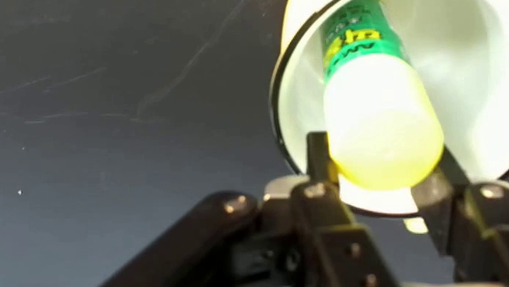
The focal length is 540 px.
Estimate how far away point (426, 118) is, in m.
0.14
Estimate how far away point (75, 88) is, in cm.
27.9
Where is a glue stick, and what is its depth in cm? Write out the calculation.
Location: (382, 123)
Endpoints: (324, 118), (419, 76)
Apparent size = sqrt((419 - 324)**2 + (118 - 76)**2) = 104 px
Actual size ~ 3.0 cm
Depth = focal length * actual size / apparent size = 540 * 3.0 / 104 = 15.6 cm
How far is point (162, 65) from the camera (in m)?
0.27
